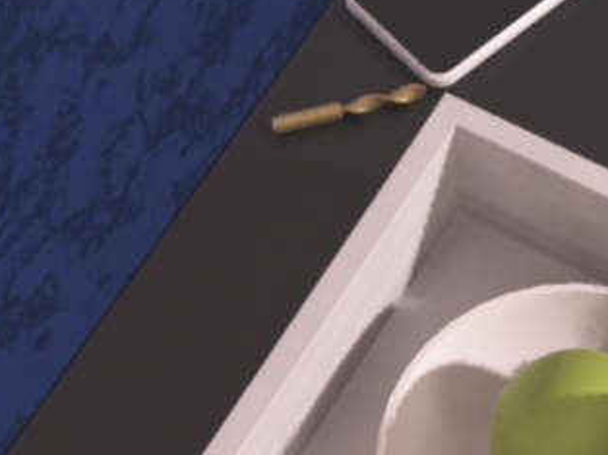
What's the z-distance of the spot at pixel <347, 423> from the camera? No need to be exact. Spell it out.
Thirty-one inches.
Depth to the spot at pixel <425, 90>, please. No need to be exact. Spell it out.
Thirty-three inches.
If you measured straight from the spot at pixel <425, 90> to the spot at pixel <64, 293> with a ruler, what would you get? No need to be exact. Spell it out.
Twenty-six inches.
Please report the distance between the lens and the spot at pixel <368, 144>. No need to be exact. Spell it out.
Thirty-three inches.
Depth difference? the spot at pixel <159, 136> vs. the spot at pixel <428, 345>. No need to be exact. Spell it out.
Twenty-nine inches.
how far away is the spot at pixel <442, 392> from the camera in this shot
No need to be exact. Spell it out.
Thirty inches.
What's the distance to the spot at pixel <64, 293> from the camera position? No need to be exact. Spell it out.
Fifty-seven inches.
